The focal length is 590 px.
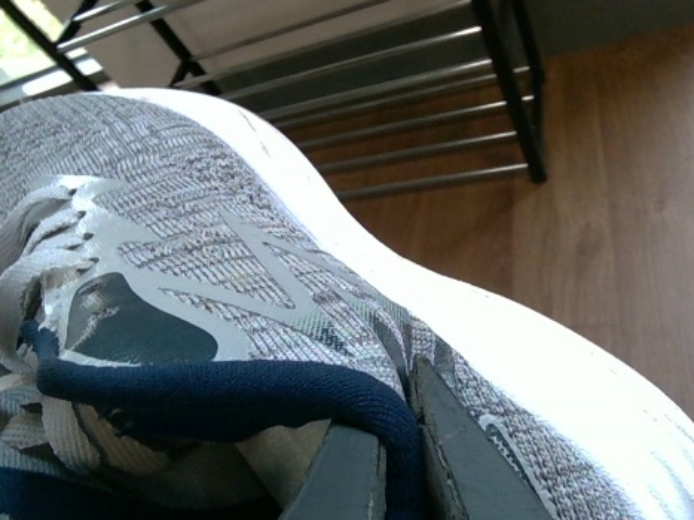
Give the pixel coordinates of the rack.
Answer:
(320, 27)

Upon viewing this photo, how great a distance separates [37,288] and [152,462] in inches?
1.94

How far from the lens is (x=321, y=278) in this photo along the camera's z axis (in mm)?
111

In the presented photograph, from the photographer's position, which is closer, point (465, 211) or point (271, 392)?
point (271, 392)

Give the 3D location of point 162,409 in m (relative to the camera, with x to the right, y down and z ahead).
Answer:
(-0.026, 0.021, 0.084)

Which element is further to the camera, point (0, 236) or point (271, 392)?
point (0, 236)

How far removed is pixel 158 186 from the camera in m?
0.15

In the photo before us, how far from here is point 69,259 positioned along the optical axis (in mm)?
125

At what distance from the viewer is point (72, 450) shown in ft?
0.36

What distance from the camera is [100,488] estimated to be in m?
0.12

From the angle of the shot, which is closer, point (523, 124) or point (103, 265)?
point (103, 265)

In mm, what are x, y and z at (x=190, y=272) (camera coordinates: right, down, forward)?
(-30, 2, 115)

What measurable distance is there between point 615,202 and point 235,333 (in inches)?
25.49

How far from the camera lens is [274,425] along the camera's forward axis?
0.08 meters

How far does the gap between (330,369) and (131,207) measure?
0.08 m

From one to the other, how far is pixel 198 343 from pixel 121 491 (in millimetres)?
44

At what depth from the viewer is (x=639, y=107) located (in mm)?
709

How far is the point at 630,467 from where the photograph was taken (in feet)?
0.34
